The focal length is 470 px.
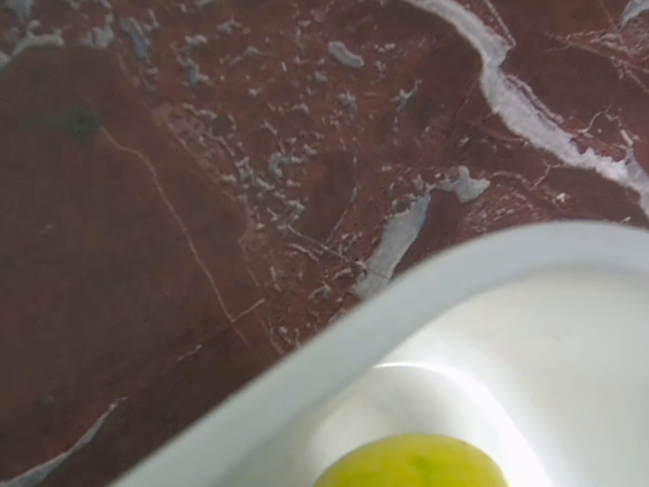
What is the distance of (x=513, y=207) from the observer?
0.135 m

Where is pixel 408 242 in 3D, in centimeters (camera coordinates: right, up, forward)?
(2.3, 0.0, 12.6)

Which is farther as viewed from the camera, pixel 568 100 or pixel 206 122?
pixel 568 100

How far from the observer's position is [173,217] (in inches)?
4.43

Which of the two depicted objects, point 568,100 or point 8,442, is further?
point 568,100

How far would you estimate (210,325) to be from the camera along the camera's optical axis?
11.0 centimetres

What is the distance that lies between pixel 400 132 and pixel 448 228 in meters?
0.028

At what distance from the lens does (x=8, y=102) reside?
108 millimetres

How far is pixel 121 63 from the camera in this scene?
11.6 centimetres

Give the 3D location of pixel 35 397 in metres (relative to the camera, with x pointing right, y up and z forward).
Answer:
(-0.062, -0.031, 0.099)

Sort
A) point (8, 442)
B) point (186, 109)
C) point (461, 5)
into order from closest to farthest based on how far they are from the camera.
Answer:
1. point (8, 442)
2. point (186, 109)
3. point (461, 5)

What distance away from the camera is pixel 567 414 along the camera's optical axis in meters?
0.108

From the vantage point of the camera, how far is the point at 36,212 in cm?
10.6

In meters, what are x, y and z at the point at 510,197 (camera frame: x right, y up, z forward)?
(0.053, 0.012, 0.136)

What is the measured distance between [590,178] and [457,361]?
7.2cm

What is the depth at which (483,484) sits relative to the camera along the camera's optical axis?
0.084 meters

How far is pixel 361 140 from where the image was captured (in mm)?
127

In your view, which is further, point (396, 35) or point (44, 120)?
point (396, 35)

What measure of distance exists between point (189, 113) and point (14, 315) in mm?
58

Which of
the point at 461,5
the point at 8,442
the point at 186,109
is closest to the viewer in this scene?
the point at 8,442

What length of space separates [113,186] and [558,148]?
0.123 m

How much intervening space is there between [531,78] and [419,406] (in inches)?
3.80
